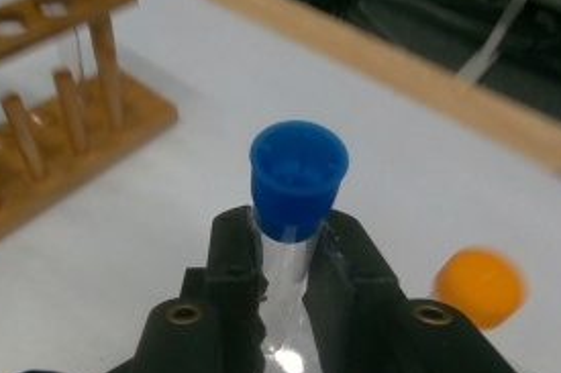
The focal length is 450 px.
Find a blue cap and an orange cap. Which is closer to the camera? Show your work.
Blue cap: pixel (296, 176), depth: about 6.4 cm
Orange cap: pixel (482, 284), depth: about 11.8 cm
Comparison: 6.4 < 11.8
Answer: blue cap
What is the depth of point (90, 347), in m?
0.219
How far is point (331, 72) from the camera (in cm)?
37.6
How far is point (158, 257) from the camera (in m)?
0.253
